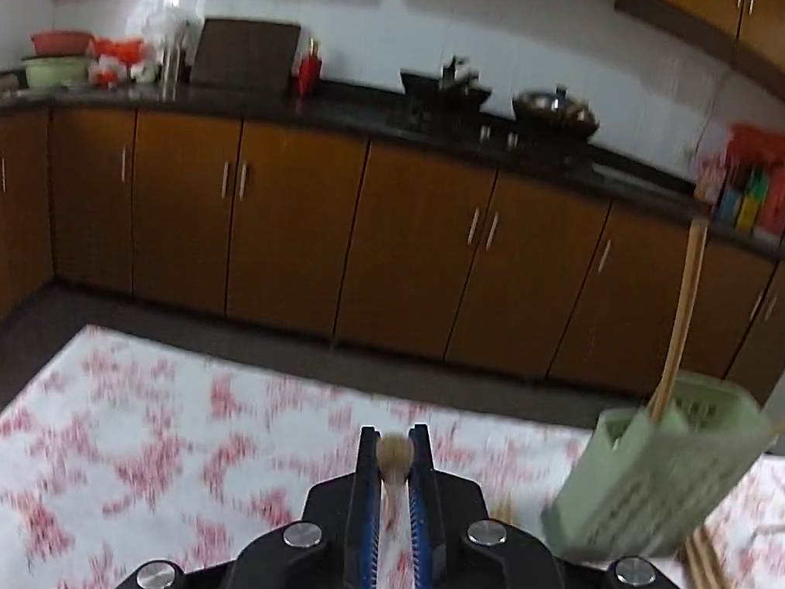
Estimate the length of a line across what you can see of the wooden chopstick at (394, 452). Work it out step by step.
Real span ≈ 1.4 cm
Endpoints: (394, 432), (394, 485)
Span in the image = 485 - 432 = 53 px
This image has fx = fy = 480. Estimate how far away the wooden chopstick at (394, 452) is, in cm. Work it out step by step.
Distance from the camera = focal length * real span / span in the image = 480 * 1.4 / 53 = 12.7 cm
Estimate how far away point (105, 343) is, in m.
0.40
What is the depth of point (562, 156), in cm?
149.4
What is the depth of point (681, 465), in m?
0.25
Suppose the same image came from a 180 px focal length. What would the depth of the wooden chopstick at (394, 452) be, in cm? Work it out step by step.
Distance from the camera = focal length * real span / span in the image = 180 * 1.4 / 53 = 4.8 cm
